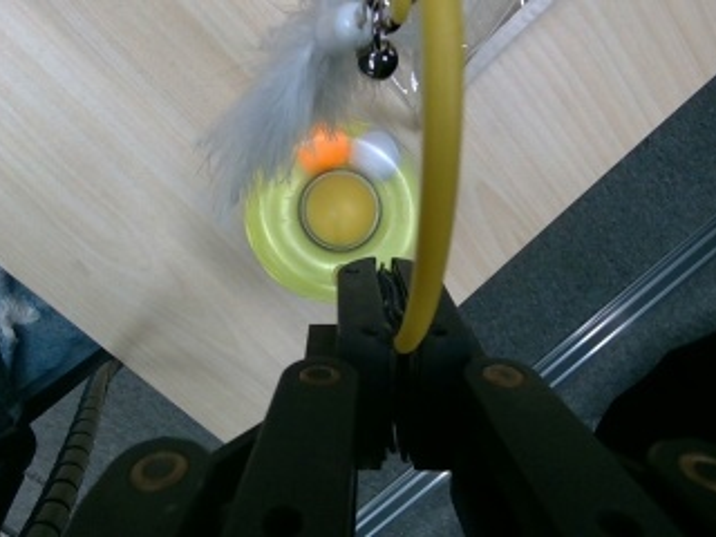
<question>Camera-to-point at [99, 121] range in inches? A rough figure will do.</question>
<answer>11 in.</answer>
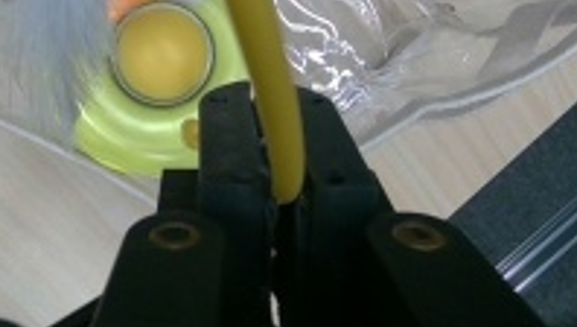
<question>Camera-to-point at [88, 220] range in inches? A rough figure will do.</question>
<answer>16 in.</answer>
